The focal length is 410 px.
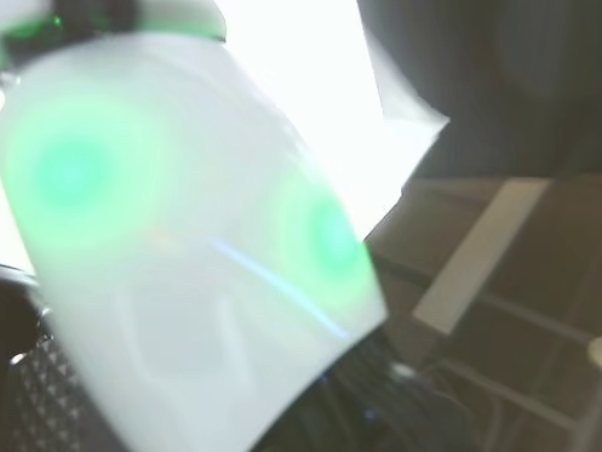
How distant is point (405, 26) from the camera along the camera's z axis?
0.586m

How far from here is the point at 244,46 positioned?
45.3 centimetres

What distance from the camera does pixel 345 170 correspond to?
0.630 metres

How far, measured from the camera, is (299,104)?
1.742 ft

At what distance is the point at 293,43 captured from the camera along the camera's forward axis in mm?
489

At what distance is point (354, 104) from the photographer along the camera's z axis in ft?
1.938

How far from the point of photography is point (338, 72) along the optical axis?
550 mm

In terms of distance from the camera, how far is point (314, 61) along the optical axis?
0.518 metres

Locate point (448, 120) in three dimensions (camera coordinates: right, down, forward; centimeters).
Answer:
(26.3, -18.7, 72.6)

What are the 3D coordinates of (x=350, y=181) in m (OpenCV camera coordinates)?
(0.078, -0.070, 0.646)

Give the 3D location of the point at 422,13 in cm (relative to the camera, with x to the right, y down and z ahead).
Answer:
(17.0, -29.7, 56.9)

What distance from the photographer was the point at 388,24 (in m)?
0.586
